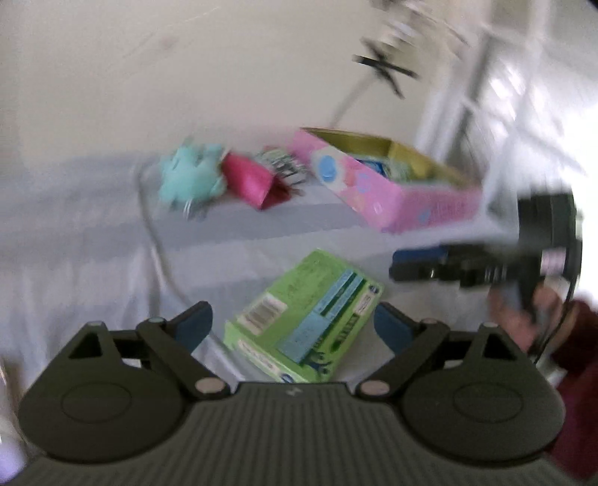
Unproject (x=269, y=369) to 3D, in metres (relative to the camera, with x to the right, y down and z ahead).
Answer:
(-0.017, 0.088, 0.180)

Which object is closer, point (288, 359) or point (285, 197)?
point (288, 359)

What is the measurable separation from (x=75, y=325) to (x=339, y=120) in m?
0.663

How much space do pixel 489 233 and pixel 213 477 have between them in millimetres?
630

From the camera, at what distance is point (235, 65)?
44.9 cm

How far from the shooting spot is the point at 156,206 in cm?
33.7

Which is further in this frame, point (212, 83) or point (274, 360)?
point (212, 83)

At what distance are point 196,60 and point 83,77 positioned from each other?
0.709ft

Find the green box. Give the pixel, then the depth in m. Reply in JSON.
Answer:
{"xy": [305, 322], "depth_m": 0.198}

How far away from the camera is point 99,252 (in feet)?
0.804

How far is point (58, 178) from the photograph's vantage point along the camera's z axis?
355mm

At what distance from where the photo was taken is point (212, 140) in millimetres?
526

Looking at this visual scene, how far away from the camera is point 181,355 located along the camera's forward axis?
0.072 m

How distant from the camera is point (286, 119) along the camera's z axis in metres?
0.572

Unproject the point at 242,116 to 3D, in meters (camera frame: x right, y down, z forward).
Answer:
(-0.106, -0.260, 0.524)

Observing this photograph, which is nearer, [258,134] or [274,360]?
[274,360]

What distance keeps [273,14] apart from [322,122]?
0.286 metres

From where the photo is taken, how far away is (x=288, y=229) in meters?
0.351
